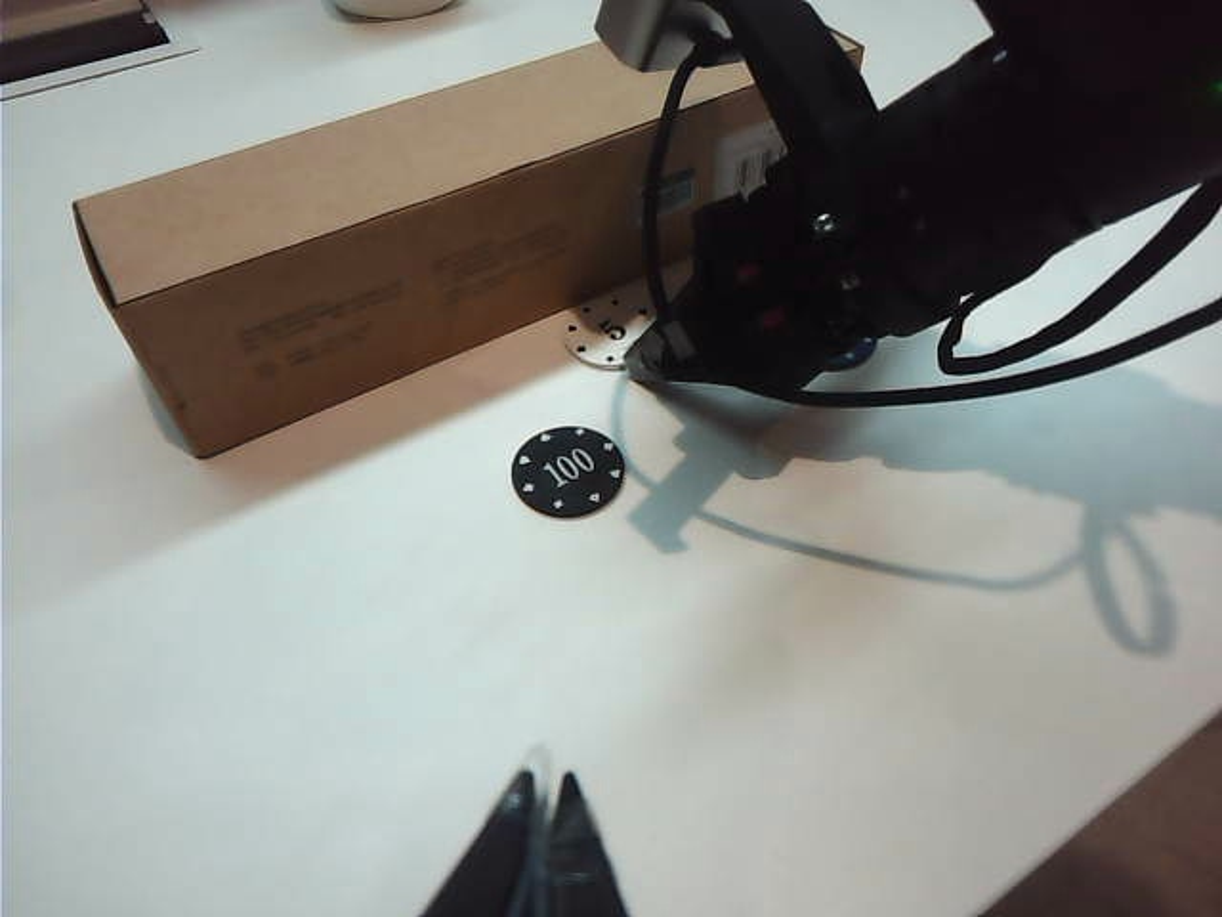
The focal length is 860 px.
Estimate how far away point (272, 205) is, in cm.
28.0
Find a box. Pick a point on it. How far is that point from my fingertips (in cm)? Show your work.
Where the fingertips would meet: pixel (542, 808), depth: about 9.5 cm
Box: pixel (294, 272), depth: about 27.2 cm
Ahead = object depth - fingertip depth = 27.2 - 9.5 = 17.7 cm
Right of the fingertips: about -9.5 cm
Down from the fingertips: about -9.7 cm
Straight-line distance = sqrt(ahead^2 + right^2 + down^2) = sqrt(17.7^2 + (-9.5)^2 + (-9.7)^2) = 22.3 cm
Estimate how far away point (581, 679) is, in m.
0.247
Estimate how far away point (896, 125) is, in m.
0.220
